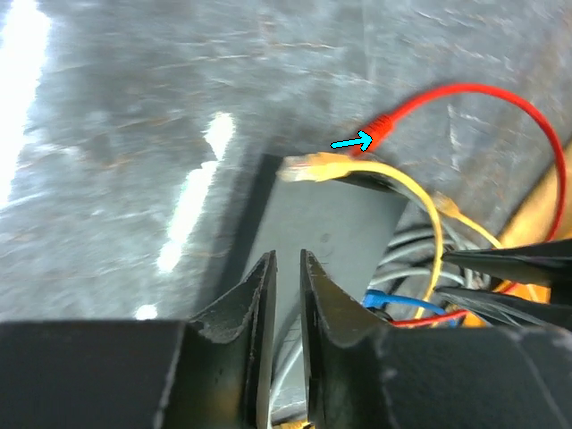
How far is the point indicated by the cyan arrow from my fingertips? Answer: 0.111 m
